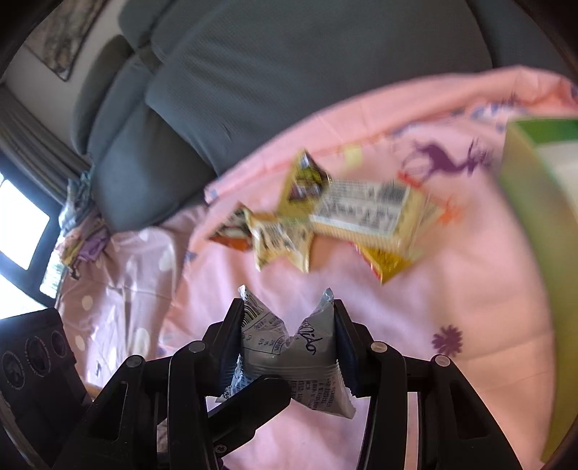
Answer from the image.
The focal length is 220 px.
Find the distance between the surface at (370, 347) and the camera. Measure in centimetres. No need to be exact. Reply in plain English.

From where the picture was taken, the surface at (370, 347) is about 8 cm away.

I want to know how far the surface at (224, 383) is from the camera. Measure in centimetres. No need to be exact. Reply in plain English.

The distance from the camera to the surface at (224, 383) is 7 cm.

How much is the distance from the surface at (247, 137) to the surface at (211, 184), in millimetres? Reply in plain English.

From the surface at (247, 137) to the surface at (211, 184) it is 160 mm.

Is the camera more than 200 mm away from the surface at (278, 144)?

yes

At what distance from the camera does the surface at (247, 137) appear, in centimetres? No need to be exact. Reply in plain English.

Seen from the camera, the surface at (247, 137) lies at a depth of 37 cm.

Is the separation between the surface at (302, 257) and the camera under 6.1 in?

no

